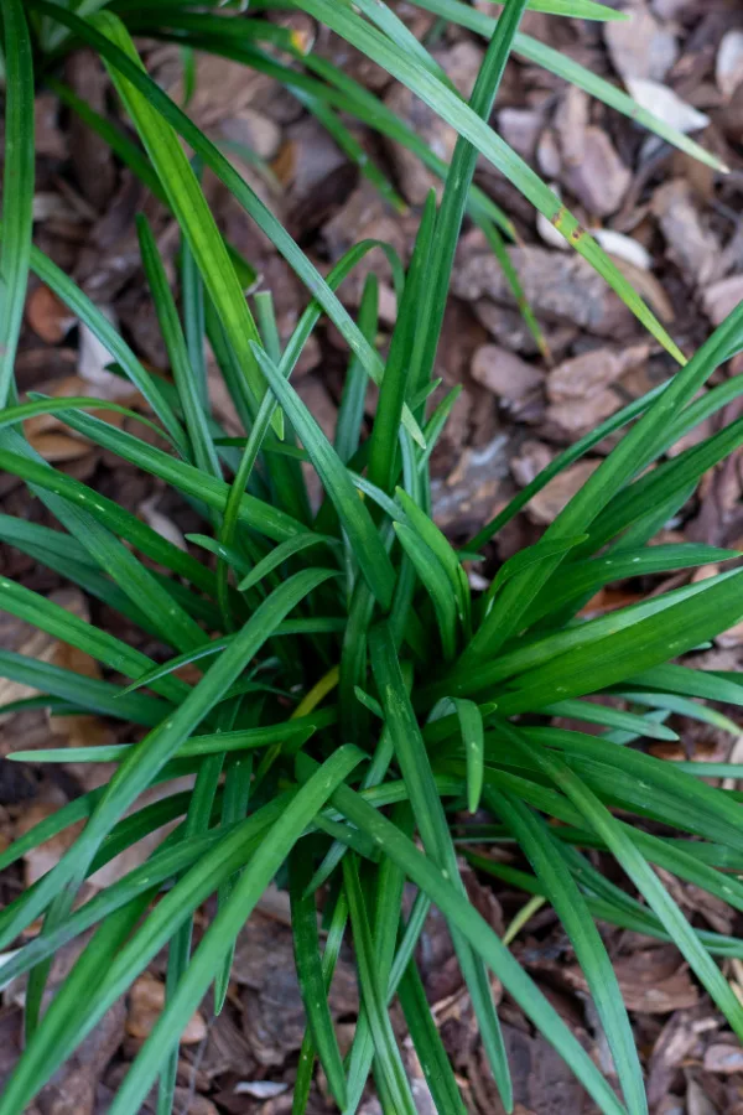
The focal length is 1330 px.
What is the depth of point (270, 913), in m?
0.73
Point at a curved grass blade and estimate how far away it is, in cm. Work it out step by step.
Position in the image: (186, 206)
Edge pixels: (104, 13), (264, 392)
Size in pixels = sqrt((264 - 104)^2 + (392 - 13)^2) = 411 px
True size ≈ 18.6 cm
Depth = focal length * true size / size in pixels = 1330 * 18.6 / 411 = 60.2 cm
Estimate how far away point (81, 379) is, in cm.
86.3
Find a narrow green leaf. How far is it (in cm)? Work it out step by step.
Position in the image: (337, 487)
Edge pixels: (260, 351), (391, 596)
Size in pixels = sqrt((391 - 260)^2 + (596 - 351)^2) = 278 px
True size ≈ 12.5 cm
Depth = focal length * true size / size in pixels = 1330 * 12.5 / 278 = 59.8 cm
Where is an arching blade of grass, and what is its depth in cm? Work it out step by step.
Position in the image: (400, 357)
Edge pixels: (378, 486), (432, 191)
Size in pixels = sqrt((432 - 378)^2 + (486 - 191)^2) = 300 px
True size ≈ 13.6 cm
Depth = focal length * true size / size in pixels = 1330 * 13.6 / 300 = 60.3 cm
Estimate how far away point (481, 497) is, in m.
0.87
